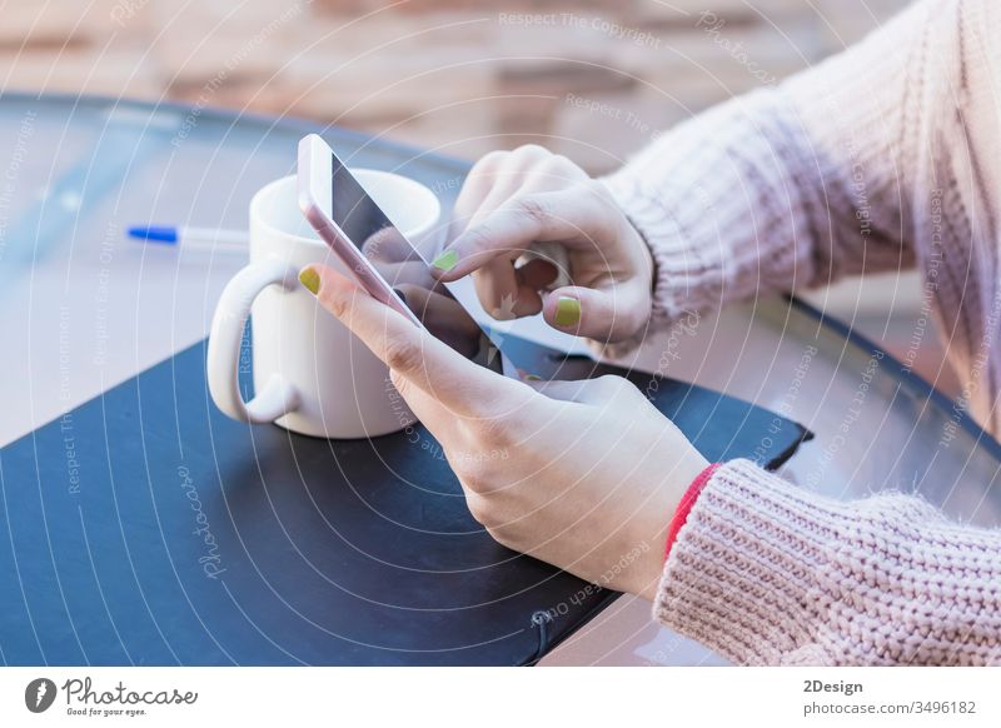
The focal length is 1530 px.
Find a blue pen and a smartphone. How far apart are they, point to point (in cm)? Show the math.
Blue pen: at (193, 237), depth ≈ 76.4 cm
Smartphone: at (386, 257), depth ≈ 58.0 cm
Offset across the image ≈ 11.2 cm
Depth offset = 76.4 − 58.0 = 18.4 cm
Total distance = √(offset across the image² + depth offset²) = √(11.2² + 18.4²) = 21.5 cm
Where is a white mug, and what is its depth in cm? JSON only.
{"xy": [303, 329], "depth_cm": 60.3}
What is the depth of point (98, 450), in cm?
60.3
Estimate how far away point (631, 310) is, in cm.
67.8
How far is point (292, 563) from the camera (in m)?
0.563
